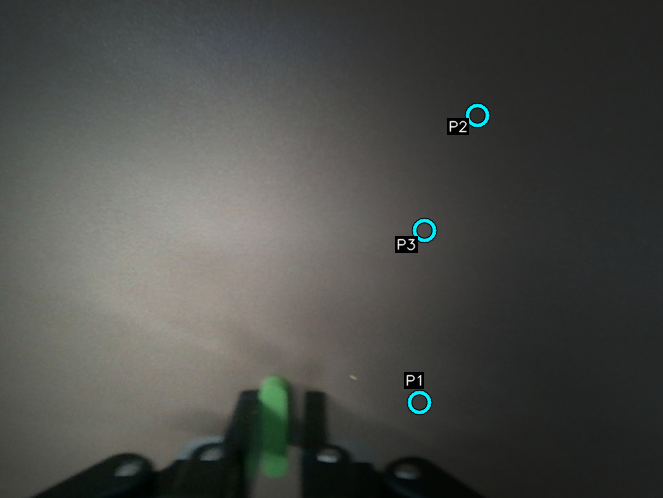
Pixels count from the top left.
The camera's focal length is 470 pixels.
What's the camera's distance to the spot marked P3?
Roughly 150 mm.
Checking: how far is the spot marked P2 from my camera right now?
Somewhere near 145 mm.
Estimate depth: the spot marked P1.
Its depth is about 158 mm.
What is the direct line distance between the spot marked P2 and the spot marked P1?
Straight line: 94 mm.
